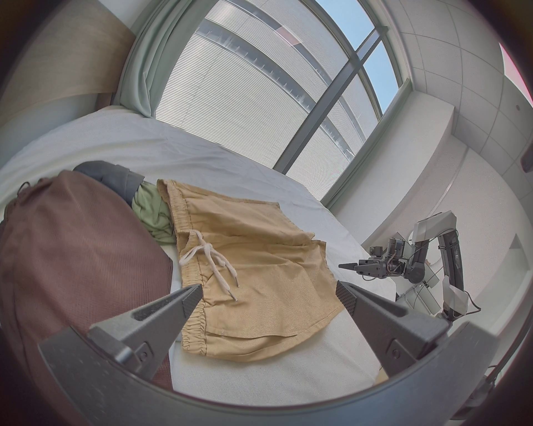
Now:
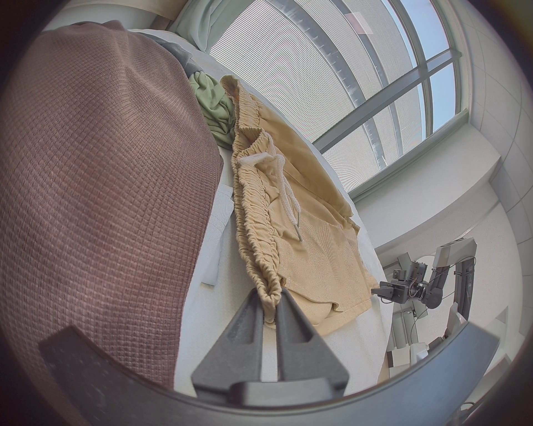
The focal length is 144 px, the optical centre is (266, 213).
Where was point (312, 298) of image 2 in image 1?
[251, 337]
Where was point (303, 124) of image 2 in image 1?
[264, 145]
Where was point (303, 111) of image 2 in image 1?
[260, 134]
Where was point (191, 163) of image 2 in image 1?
[152, 288]
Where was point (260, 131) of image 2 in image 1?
[189, 232]
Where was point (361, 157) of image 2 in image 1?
[329, 156]
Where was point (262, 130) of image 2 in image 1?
[191, 230]
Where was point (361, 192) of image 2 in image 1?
[340, 188]
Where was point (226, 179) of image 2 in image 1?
[176, 274]
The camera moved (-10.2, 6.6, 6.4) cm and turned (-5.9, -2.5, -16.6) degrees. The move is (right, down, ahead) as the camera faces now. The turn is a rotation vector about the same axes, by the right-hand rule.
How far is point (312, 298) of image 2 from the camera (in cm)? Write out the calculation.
Match in image 1: (251, 337)
Lens distortion: too large to triangulate
Estimated depth ~ 11.5 cm
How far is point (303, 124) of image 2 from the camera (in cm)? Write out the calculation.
Match in image 1: (264, 145)
Lens distortion: too large to triangulate
Estimated depth ~ 119.8 cm
